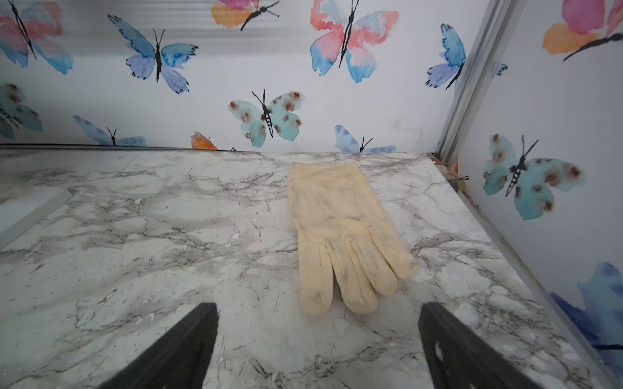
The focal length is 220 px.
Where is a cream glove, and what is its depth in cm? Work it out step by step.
Location: (336, 219)
Endpoints: (297, 242), (395, 230)
Apparent size = sqrt((395 - 297)^2 + (242 - 230)^2) = 99 px
Physical size ≈ 12.7 cm
Distance from the camera = focal length * physical size / apparent size = 220 * 12.7 / 99 = 28.2 cm
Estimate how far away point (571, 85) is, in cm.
26.2
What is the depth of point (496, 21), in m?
0.340
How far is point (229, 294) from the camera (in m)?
0.231
